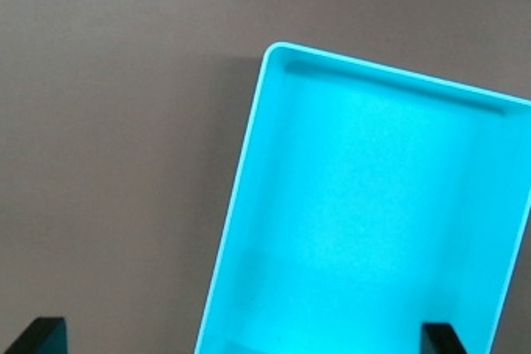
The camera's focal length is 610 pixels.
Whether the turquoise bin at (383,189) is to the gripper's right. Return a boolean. true
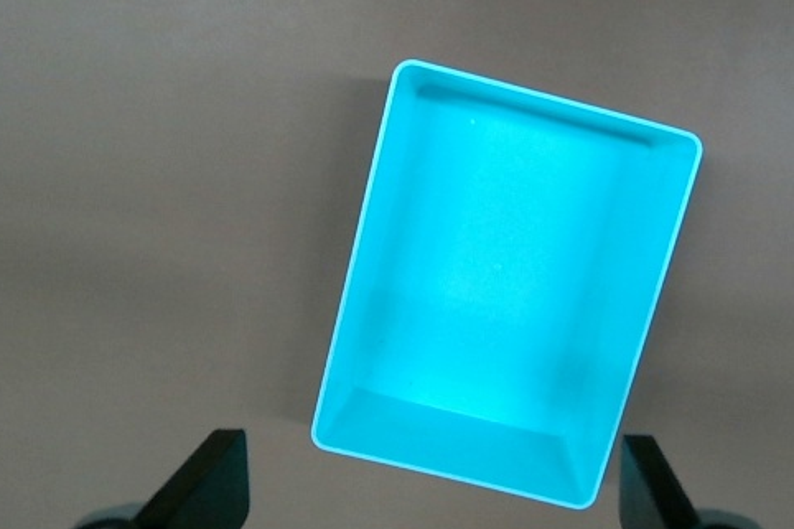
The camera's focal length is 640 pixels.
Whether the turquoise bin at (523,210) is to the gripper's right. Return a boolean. true
